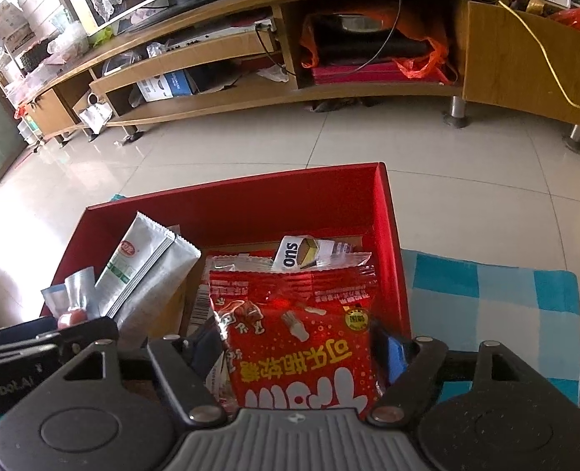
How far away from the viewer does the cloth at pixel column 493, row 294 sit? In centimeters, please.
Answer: Maybe 20.0 centimeters.
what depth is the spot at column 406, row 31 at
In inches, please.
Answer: I'd estimate 21.4 inches.
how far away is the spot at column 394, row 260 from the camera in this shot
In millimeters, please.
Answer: Around 156 millimeters.
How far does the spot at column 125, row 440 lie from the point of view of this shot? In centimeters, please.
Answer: Its depth is about 4.2 centimeters.
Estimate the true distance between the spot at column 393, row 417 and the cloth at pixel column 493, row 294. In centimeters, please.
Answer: Close to 20.1 centimeters.
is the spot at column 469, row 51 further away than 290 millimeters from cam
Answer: Yes
